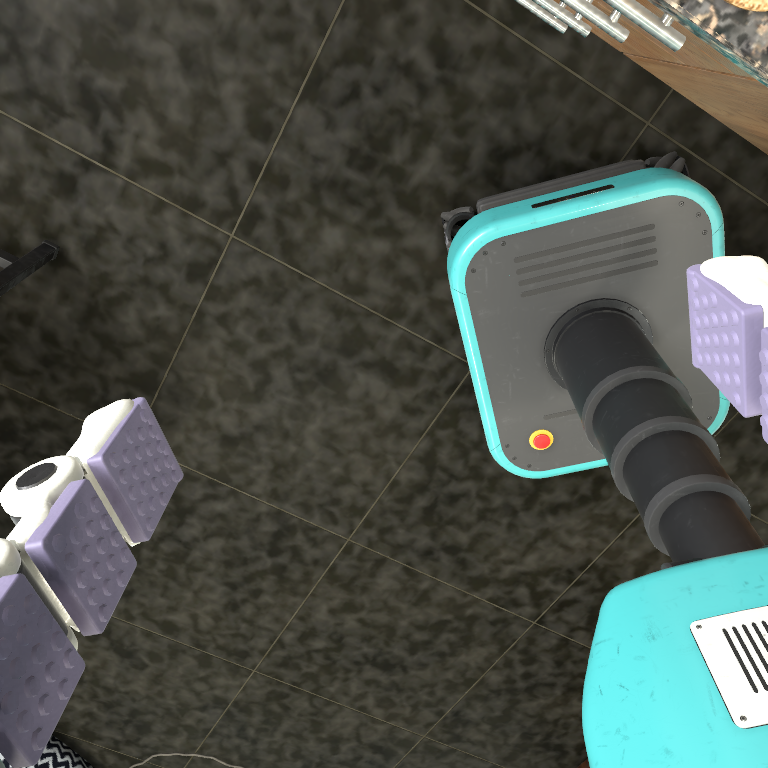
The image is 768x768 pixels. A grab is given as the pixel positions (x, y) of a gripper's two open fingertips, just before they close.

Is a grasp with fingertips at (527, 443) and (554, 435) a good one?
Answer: Yes

